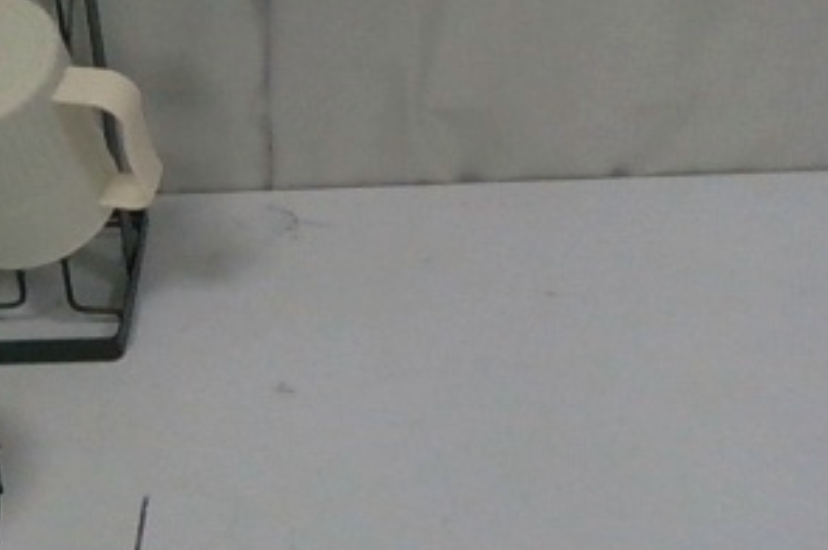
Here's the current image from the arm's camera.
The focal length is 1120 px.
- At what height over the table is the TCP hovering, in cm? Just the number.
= 26.4
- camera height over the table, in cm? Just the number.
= 33.5
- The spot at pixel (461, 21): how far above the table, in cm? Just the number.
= 11.1
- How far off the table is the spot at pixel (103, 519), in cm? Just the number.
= 0.0
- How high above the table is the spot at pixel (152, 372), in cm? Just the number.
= 0.0
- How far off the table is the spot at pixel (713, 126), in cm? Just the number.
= 3.7
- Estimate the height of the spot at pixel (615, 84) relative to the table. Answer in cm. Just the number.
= 6.8
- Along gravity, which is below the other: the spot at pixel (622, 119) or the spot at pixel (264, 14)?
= spot at pixel (622, 119)
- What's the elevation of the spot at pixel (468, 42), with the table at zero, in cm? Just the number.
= 9.8
